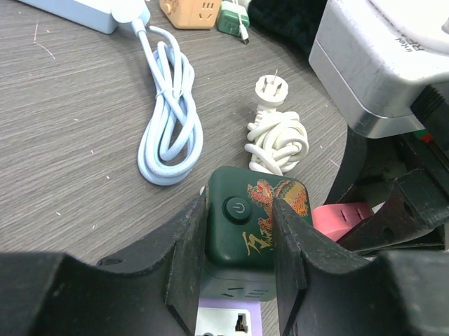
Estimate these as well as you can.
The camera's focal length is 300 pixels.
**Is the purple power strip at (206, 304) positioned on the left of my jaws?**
Yes

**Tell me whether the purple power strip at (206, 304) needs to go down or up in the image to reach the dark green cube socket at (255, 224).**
Up

